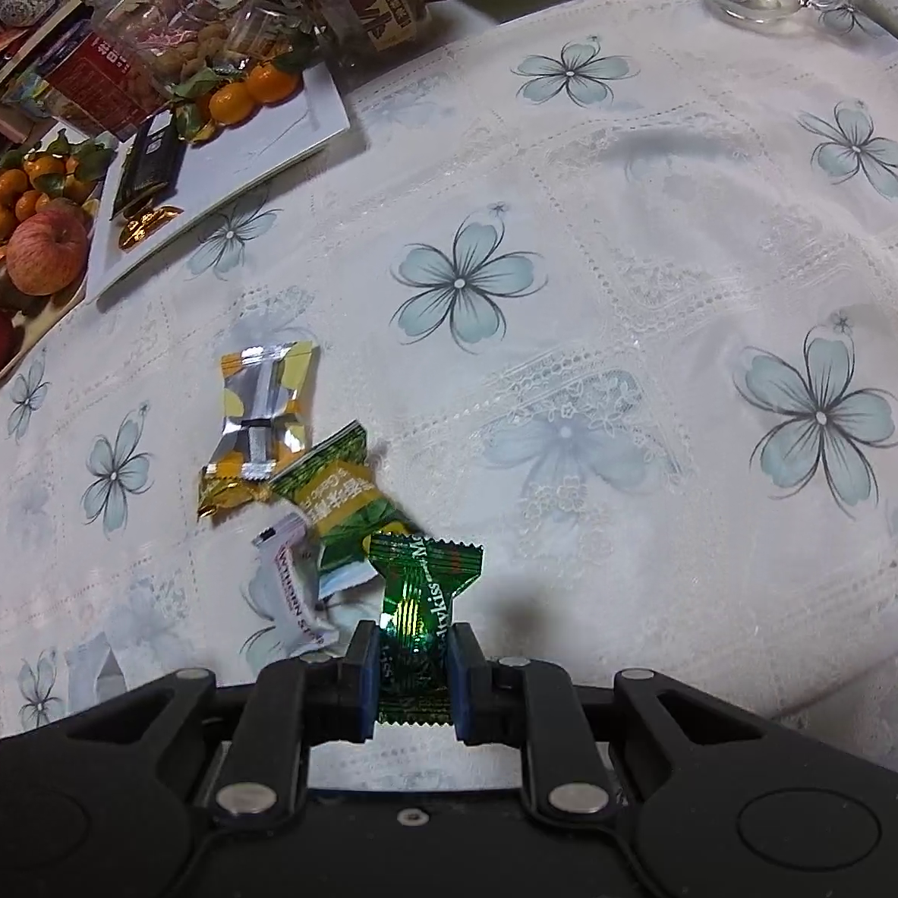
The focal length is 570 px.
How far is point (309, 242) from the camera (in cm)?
31.4
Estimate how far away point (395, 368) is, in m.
0.27
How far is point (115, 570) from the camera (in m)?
0.32
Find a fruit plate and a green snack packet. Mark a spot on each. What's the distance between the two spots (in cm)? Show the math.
Fruit plate: pixel (287, 131), depth ≈ 35.0 cm
Green snack packet: pixel (426, 574), depth ≈ 14.5 cm
Offset across the image ≈ 30.8 cm
Depth offset = 35.0 − 14.5 = 20.5 cm
Total distance = √(offset across the image² + depth offset²) = √(30.8² + 20.5²) = 37.0 cm
